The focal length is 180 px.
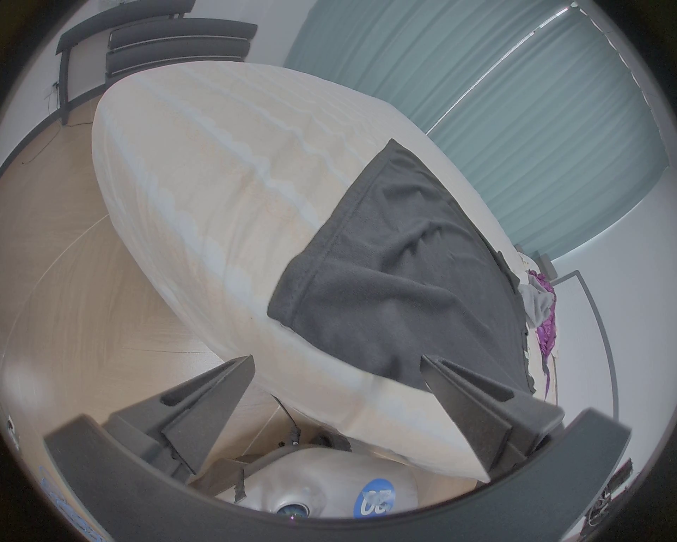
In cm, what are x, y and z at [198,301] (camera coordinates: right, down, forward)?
(-10.9, 2.4, 12.0)

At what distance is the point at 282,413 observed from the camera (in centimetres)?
41.7

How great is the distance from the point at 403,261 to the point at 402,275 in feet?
0.049

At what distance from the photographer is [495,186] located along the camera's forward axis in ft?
3.787

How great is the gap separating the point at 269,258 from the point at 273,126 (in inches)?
6.35

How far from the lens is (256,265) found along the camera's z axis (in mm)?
107

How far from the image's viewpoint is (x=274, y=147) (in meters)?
0.148

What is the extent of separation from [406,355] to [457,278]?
5.71 inches

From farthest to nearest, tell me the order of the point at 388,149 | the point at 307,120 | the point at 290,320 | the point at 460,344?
the point at 388,149, the point at 307,120, the point at 460,344, the point at 290,320

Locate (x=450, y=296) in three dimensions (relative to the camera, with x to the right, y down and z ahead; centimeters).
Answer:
(11.5, 2.6, 17.0)

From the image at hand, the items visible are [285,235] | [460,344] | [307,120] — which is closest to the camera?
[285,235]

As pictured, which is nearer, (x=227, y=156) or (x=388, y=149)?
(x=227, y=156)

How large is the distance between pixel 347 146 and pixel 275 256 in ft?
0.661

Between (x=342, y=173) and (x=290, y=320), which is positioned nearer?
(x=290, y=320)

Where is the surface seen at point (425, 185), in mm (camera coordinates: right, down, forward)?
(156, -153, 290)

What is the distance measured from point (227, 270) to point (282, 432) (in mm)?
528

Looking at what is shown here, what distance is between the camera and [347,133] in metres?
0.247

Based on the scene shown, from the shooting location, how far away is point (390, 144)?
11.98 inches

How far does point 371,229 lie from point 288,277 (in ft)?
0.288

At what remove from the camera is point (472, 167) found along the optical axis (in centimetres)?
117.5

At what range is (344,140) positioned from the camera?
0.228m

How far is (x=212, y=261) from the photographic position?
99 millimetres
